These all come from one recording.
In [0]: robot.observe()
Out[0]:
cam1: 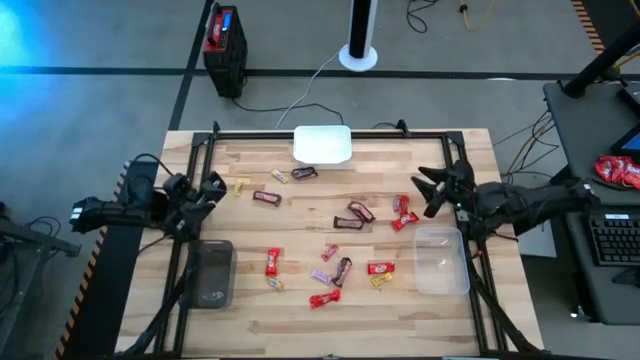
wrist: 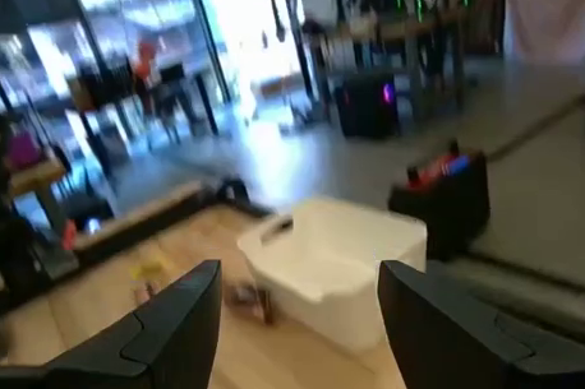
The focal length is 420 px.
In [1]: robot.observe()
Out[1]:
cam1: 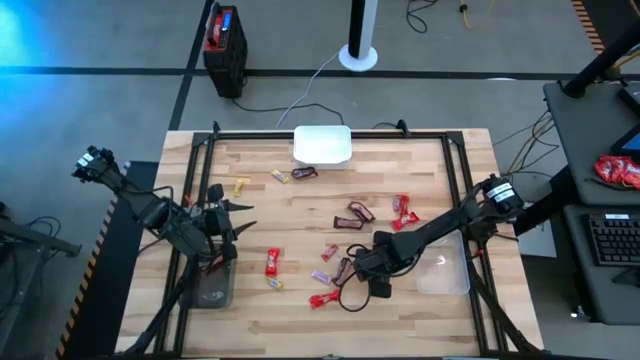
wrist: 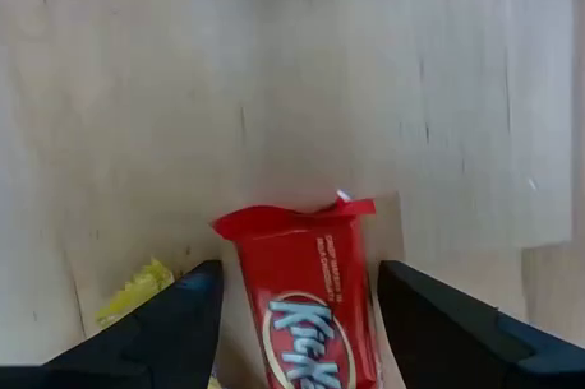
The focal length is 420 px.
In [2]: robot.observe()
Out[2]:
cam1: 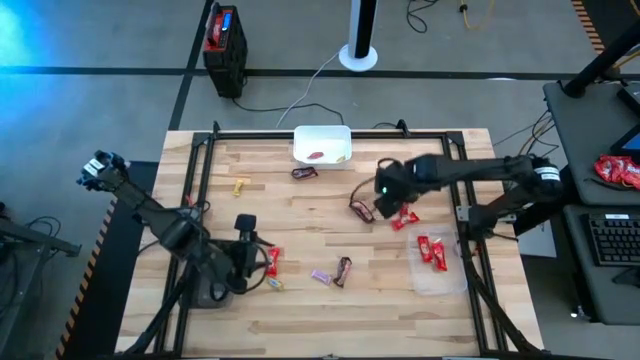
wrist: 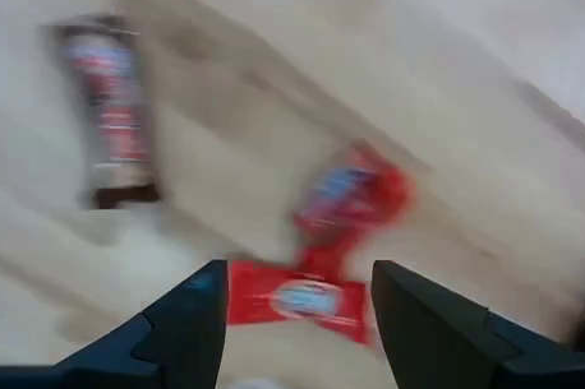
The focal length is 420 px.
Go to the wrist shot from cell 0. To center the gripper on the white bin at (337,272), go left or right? Right
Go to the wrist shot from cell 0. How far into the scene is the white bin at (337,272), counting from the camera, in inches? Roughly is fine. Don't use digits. Twenty-one inches
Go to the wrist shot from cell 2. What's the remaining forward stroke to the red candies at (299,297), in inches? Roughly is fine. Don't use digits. Four inches
